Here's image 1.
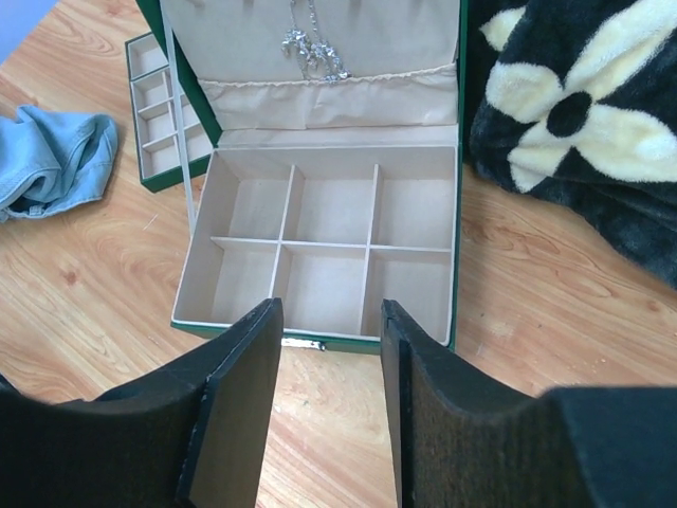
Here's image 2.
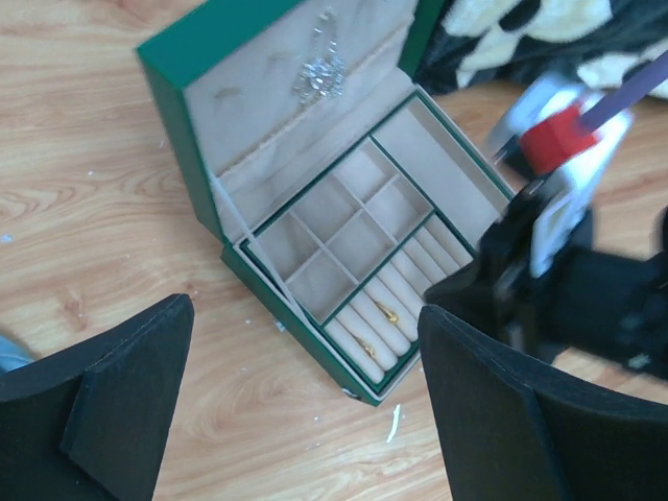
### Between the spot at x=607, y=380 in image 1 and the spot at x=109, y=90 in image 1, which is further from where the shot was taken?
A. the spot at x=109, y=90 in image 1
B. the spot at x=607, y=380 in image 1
A

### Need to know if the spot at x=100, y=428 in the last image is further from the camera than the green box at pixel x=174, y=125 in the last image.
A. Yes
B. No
B

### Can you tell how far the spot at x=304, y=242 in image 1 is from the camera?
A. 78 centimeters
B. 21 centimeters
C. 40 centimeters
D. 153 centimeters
C

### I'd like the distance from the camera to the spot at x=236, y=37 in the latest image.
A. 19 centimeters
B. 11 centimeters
A

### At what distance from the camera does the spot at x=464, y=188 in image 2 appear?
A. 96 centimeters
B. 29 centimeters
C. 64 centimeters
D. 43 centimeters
D

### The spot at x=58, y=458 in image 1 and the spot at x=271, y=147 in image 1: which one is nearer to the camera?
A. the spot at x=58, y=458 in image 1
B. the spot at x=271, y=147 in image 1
A

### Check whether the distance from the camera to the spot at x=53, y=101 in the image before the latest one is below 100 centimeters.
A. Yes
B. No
A

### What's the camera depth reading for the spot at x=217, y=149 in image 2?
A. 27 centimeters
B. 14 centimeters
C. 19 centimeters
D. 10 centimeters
A

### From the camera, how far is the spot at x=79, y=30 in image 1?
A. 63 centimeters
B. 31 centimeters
A

